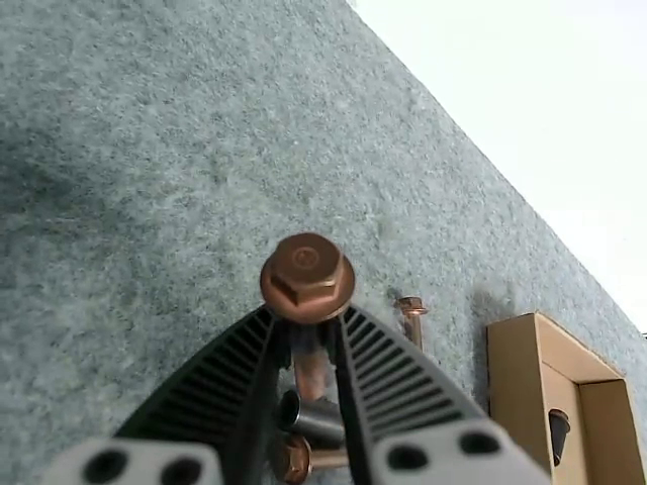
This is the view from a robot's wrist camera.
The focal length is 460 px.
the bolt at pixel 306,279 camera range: 11 centimetres
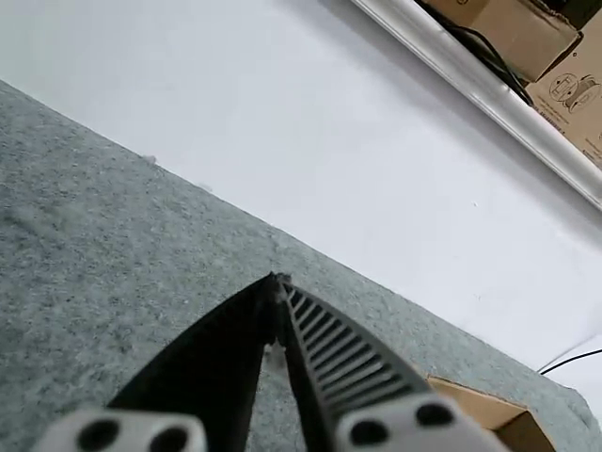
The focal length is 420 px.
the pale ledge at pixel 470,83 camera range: 41 centimetres
